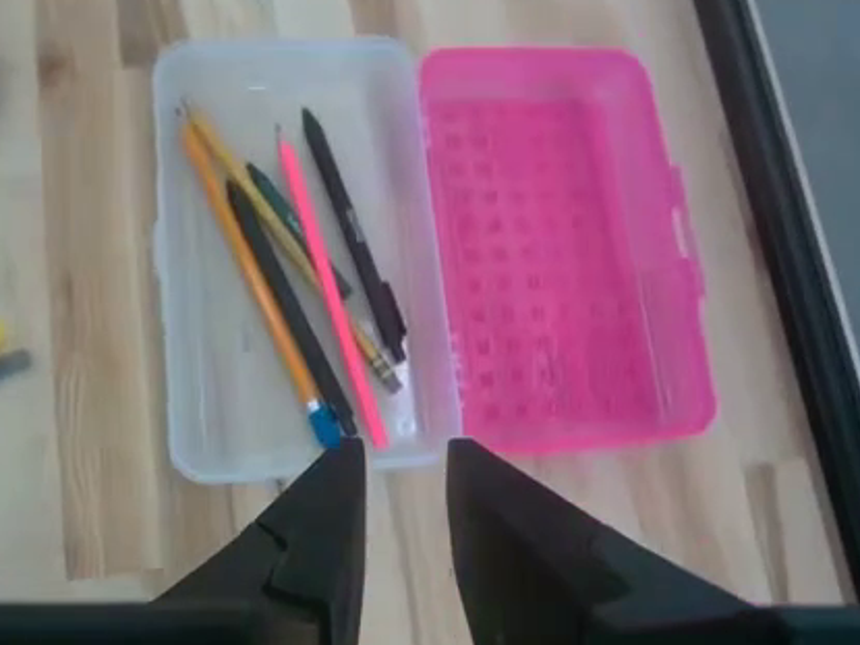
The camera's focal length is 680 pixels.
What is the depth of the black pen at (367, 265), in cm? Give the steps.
Real size ≈ 14.5 cm
Endpoints: (309, 110), (403, 359)
Size in the image = √((403 - 309)² + (359 - 110)²) = 266 px
Distance = focal length × real size / size in the image = 680 × 14.5 / 266 = 37.1 cm
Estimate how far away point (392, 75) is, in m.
0.356
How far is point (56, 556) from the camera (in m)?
0.307
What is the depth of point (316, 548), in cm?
6.8
